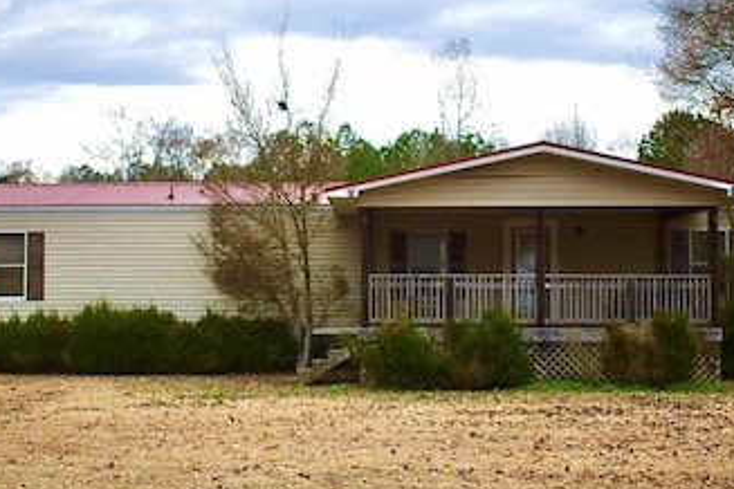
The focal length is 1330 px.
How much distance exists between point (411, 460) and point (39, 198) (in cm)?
1486

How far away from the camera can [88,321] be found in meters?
23.0

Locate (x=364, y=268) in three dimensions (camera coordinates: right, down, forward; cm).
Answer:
(-3, 37, 2101)

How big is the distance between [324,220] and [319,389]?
16.9 ft

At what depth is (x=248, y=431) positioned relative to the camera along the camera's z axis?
1331 centimetres

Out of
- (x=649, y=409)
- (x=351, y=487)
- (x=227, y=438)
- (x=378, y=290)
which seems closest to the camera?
(x=351, y=487)

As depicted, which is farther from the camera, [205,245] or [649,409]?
[205,245]

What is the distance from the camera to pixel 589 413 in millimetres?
15293

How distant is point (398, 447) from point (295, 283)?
11.3 meters

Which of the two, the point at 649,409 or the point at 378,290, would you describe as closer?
the point at 649,409

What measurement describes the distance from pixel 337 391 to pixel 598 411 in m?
4.52

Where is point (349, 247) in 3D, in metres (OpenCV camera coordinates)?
(-0.32, 0.06, 24.02)

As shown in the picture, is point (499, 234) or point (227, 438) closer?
point (227, 438)

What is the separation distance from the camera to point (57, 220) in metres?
23.9

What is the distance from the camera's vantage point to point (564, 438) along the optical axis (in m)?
12.8

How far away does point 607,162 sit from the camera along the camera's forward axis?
68.5 ft

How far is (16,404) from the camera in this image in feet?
54.1

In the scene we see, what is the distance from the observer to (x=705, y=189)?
21003 mm

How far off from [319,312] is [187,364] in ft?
8.04

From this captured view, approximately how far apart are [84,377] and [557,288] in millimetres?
7890

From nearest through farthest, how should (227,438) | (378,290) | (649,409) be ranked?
(227,438) → (649,409) → (378,290)

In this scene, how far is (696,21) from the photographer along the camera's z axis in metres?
28.3

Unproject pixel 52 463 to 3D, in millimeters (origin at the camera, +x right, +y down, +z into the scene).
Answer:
(-2545, 1774, 10804)
